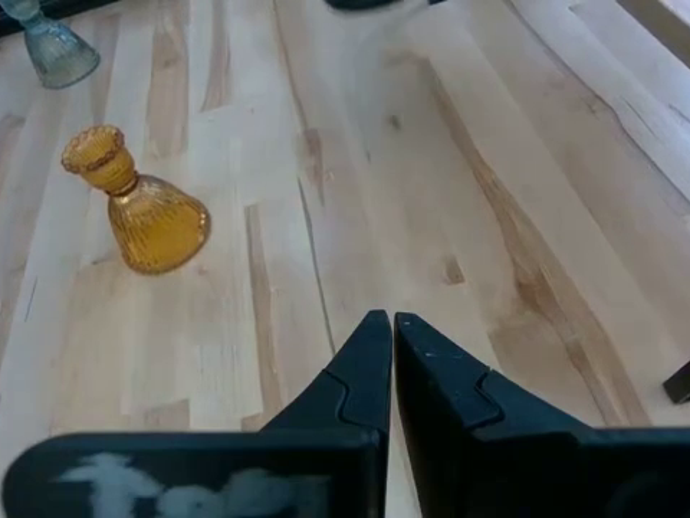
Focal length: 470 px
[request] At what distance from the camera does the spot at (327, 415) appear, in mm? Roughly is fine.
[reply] Roughly 62 mm
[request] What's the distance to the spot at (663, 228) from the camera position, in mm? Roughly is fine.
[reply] Roughly 271 mm
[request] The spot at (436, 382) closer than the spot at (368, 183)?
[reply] Yes
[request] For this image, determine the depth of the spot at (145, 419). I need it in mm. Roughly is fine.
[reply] Roughly 272 mm
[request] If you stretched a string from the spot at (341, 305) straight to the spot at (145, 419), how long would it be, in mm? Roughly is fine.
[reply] Roughly 131 mm
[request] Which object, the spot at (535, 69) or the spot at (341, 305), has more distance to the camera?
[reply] The spot at (535, 69)
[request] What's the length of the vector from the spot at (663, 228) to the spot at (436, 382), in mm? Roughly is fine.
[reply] Roughly 266 mm
